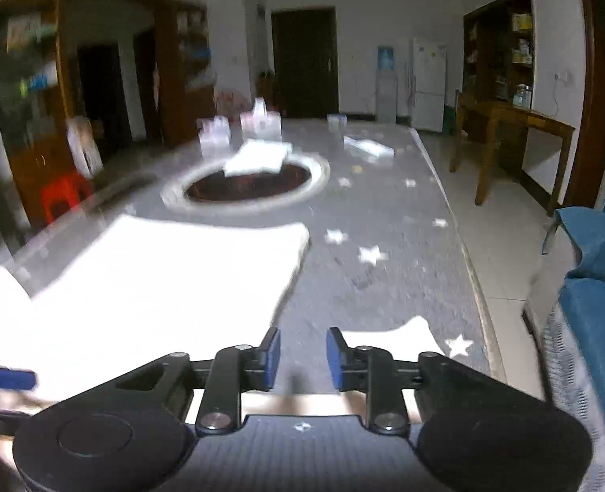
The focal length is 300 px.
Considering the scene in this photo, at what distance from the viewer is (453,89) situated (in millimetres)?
3668

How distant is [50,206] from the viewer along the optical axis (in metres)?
1.430

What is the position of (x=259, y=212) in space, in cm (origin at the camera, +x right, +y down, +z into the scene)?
(-5.8, -4.5, 39.4)

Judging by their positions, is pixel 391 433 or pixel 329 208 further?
pixel 329 208

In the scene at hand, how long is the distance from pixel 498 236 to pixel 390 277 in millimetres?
1727

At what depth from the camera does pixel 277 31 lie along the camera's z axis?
151.82 inches

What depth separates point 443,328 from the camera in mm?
212

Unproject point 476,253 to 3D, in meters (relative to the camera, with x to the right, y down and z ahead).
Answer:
(0.952, 0.030, 1.431)

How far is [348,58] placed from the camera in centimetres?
394.7

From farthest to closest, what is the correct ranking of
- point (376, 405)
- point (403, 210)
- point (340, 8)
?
1. point (340, 8)
2. point (403, 210)
3. point (376, 405)

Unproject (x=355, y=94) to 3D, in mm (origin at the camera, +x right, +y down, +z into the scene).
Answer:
(829, -2408, 4227)

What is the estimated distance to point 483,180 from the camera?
71.48 inches

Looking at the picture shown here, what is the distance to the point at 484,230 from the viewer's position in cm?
162.4

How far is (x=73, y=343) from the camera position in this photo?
195 millimetres

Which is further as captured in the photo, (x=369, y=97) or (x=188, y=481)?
(x=369, y=97)

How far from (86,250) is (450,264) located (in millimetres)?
462

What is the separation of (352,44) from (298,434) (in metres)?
4.970

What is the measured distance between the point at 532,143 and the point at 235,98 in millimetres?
3708

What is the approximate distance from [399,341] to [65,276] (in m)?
0.367

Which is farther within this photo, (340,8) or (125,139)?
(125,139)

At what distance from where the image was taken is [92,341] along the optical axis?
199 mm

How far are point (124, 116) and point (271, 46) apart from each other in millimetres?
2667

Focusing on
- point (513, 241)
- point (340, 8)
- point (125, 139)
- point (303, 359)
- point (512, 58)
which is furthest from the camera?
point (125, 139)
